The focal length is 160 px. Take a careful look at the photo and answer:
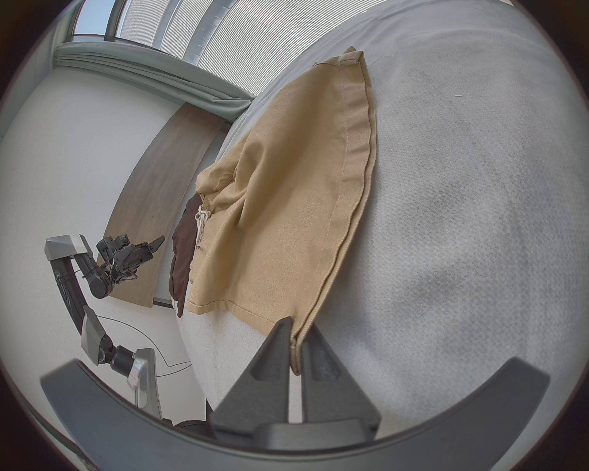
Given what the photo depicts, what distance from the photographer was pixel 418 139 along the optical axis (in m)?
0.063

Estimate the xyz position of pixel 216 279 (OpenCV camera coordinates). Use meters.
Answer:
(-0.083, 0.047, 0.158)

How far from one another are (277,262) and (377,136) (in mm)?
114

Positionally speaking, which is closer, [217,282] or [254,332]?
[254,332]

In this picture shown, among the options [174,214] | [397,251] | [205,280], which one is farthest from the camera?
[174,214]

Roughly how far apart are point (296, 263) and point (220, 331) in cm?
15.6

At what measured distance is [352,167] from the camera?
0.091 meters

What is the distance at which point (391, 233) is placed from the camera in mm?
67

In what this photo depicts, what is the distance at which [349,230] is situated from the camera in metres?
0.080

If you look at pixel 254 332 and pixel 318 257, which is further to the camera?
pixel 254 332

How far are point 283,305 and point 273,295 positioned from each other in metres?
0.014

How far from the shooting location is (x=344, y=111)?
0.101 meters

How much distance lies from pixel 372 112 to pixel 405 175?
0.062 metres

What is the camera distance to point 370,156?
0.085 m

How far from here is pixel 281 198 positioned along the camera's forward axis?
0.135 m

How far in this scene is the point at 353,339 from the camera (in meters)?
0.065

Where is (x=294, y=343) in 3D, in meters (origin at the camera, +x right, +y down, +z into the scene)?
(0.000, 0.051, 0.067)

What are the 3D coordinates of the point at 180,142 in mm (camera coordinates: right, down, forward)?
(-807, -665, 886)

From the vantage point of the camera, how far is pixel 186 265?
1.375 feet

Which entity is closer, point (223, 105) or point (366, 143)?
point (366, 143)

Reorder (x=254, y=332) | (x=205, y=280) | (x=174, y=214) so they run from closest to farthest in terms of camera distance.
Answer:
(x=254, y=332)
(x=205, y=280)
(x=174, y=214)

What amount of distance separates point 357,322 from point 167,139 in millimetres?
1384

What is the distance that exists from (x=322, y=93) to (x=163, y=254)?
1050mm
